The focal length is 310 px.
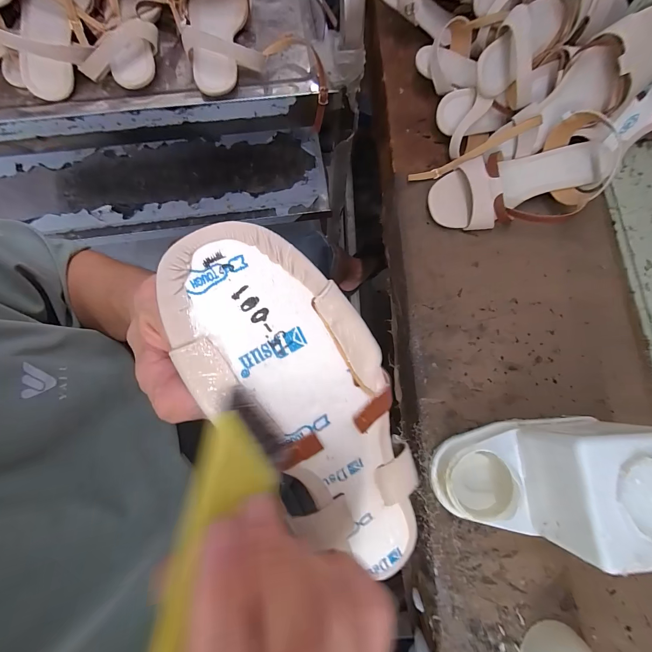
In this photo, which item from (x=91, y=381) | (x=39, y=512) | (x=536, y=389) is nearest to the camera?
(x=39, y=512)

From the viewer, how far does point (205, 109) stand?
421 mm

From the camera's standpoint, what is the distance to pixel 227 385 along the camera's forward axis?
13.4 cm

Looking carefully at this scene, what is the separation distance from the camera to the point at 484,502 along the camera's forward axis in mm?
327

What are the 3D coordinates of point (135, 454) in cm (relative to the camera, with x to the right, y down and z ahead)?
(-16.8, 11.3, 27.6)

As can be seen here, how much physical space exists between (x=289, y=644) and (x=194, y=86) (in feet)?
1.804

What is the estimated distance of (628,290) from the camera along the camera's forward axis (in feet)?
1.366

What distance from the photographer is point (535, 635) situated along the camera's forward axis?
31.7 cm

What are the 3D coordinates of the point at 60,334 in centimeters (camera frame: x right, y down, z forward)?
(-20.8, 0.7, 24.4)

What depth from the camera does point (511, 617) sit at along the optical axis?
0.322 metres

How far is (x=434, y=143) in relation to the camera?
1.491ft

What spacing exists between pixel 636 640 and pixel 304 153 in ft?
2.959

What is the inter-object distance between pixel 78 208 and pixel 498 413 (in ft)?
2.964

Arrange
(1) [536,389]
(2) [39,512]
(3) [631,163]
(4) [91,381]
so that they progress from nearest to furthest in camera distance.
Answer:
(2) [39,512], (4) [91,381], (1) [536,389], (3) [631,163]

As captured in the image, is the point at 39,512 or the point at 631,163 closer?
the point at 39,512

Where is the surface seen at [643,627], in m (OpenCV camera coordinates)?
(0.330, 0.313, 0.324)

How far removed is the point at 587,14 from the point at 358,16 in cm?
33.4

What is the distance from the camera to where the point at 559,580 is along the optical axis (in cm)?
33.3

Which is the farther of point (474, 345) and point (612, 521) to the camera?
point (474, 345)

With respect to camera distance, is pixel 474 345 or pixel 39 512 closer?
pixel 39 512

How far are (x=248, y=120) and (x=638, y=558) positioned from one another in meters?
0.623

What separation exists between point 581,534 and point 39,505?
398 millimetres

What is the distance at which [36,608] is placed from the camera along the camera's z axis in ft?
0.588
